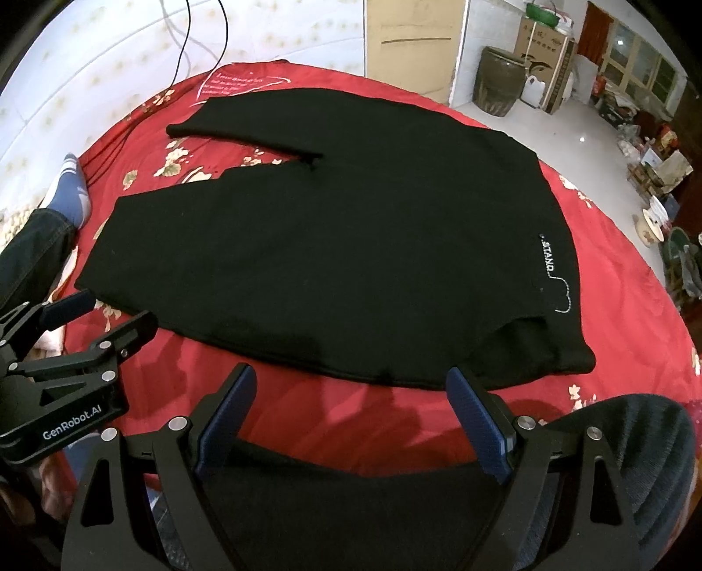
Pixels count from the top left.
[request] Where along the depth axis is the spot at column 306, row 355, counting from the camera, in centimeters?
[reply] Around 19.6cm.
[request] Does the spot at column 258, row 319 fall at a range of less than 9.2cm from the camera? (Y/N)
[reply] N.
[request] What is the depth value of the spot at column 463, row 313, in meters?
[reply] Estimated at 0.194m.
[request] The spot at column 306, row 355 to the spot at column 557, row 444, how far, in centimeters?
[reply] Approximately 17.0cm.
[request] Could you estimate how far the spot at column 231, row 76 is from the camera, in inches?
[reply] I'd say 17.5in.
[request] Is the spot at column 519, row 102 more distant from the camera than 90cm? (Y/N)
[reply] Y.
